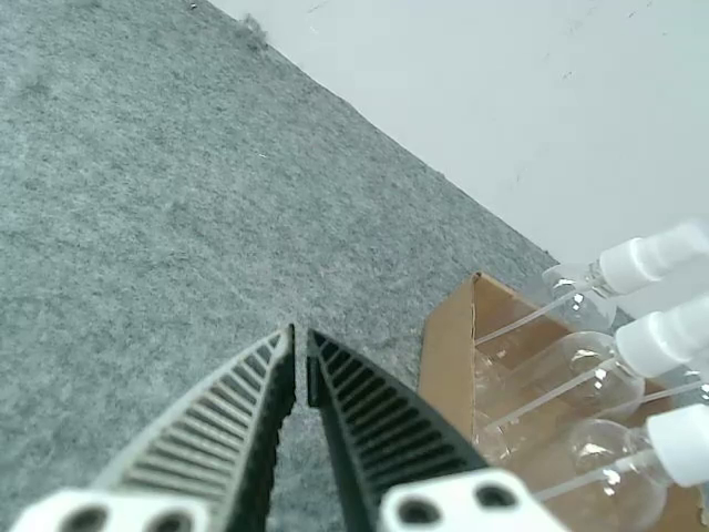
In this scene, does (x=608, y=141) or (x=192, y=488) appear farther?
(x=608, y=141)

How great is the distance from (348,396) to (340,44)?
47.2 cm

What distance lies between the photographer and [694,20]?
404 mm

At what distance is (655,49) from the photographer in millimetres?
424

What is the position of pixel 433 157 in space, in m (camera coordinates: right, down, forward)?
(0.088, -0.122, 0.544)

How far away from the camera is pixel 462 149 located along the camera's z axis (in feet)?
1.741

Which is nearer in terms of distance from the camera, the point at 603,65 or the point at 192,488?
the point at 192,488

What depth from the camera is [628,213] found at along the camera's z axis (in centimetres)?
51.0

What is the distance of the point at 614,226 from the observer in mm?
524

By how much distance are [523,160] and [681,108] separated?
140mm

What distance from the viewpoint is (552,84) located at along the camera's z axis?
1.527 feet

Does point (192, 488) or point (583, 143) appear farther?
point (583, 143)

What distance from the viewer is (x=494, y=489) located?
8.0 centimetres

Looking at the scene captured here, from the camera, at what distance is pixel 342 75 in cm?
52.2

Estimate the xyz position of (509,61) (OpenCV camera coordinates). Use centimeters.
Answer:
(14.5, -19.3, 46.6)

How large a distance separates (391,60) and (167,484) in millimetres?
488

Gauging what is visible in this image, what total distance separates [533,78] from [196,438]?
47.2cm

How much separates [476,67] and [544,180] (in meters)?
0.135

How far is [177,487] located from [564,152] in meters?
0.501

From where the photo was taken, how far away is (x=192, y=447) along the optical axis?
3.56 inches

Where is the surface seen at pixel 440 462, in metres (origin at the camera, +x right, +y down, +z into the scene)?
(0.016, 0.034, 0.089)
